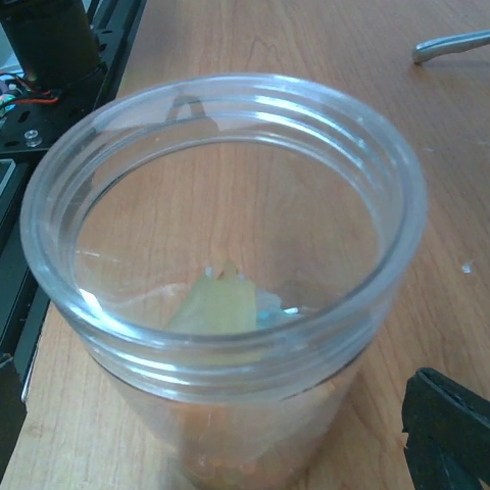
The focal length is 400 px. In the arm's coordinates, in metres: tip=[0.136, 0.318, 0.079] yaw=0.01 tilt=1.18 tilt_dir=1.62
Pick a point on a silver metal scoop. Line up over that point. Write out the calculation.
Silver metal scoop: pixel (460, 43)
Spot straight below the gripper: (231, 460)
Gap right in the image: about 0.177 m
Gap up in the image: about 0.270 m
Image right, in the arm's axes = (cos(yaw), sin(yaw)) = (cos(0.01), sin(0.01)) = (1.000, 0.010)
Image up, in the arm's axes = (-sin(yaw), cos(yaw)) = (-0.010, 1.000)
Move = gap right * image right + gap up * image up = 0.177 * (1.000, 0.010) + 0.270 * (-0.010, 1.000) = (0.174, 0.272) m
Target = tip + move = (0.136, 0.318) + (0.174, 0.272) = (0.310, 0.590) m
Length of the move = sqrt(0.174^2 + 0.272^2) = 0.323 m
Lined up before the move (within 0.02 m)? 0.323 >= 0.02, so no
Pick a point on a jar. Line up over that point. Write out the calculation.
Jar: pixel (273, 174)
Spot straight below the gripper: (231, 460)
Gap right in the image: about 0.029 m
Gap up in the image: about 0.158 m
Image right, in the arm's axes = (cos(yaw), sin(yaw)) = (cos(0.01), sin(0.01)) = (1.000, 0.010)
Image up, in the arm's axes = (-sin(yaw), cos(yaw)) = (-0.010, 1.000)
Move = gap right * image right + gap up * image up = 0.029 * (1.000, 0.010) + 0.158 * (-0.010, 1.000) = (0.027, 0.158) m
Target = tip + move = (0.136, 0.318) + (0.027, 0.158) = (0.163, 0.476) m
Length of the move = sqrt(0.027^2 + 0.158^2) = 0.160 m
Lined up before the move (within 0.02 m)? 0.160 >= 0.02, so no
